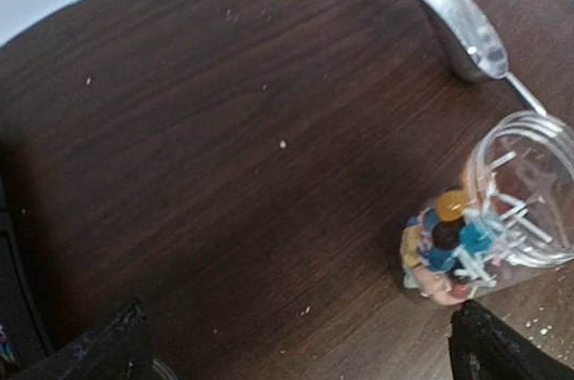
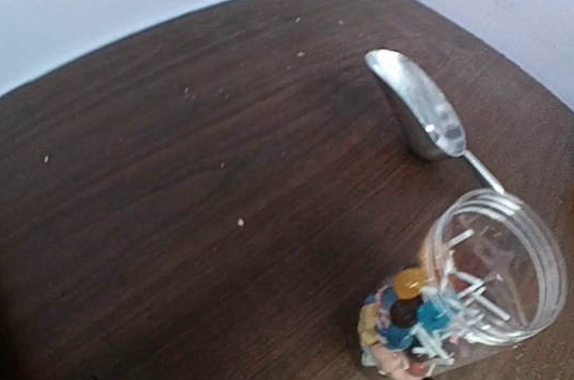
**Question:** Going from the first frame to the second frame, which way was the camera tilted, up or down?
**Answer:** up

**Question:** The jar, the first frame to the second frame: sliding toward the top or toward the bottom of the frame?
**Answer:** toward the bottom

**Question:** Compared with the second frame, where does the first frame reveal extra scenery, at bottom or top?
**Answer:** bottom

